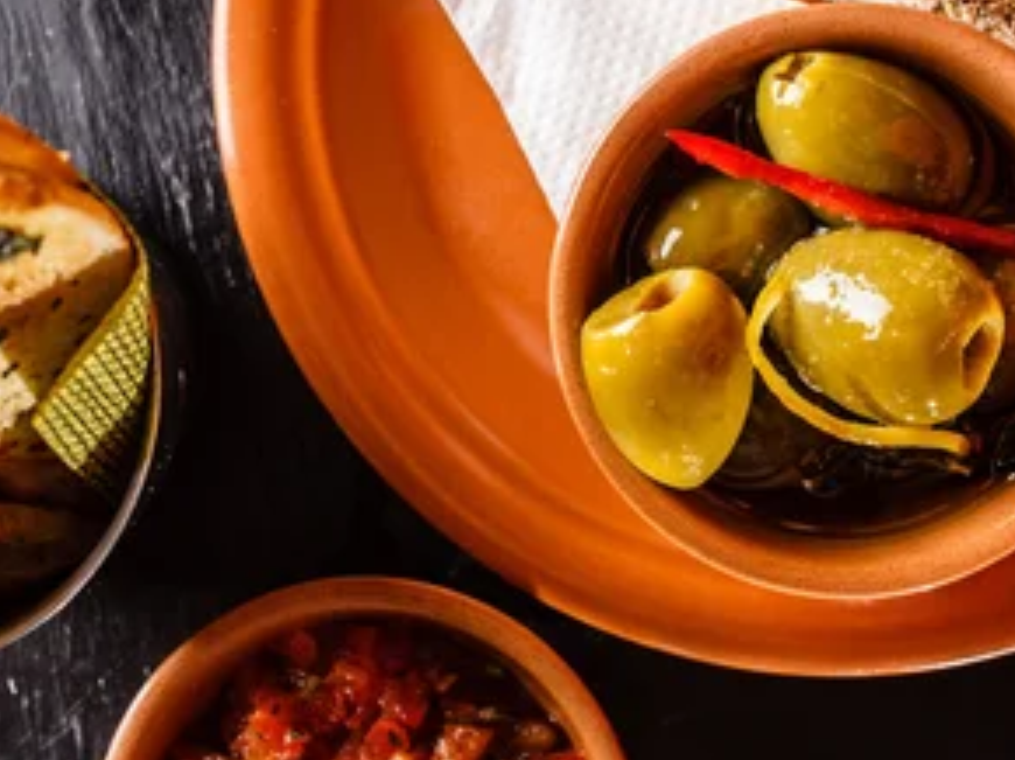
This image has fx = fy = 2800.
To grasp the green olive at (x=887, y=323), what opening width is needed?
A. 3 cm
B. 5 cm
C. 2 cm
A. 3 cm
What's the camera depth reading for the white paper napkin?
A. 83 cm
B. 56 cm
B. 56 cm
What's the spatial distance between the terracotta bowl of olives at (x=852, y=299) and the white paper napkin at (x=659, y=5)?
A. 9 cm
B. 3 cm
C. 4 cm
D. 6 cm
A. 9 cm
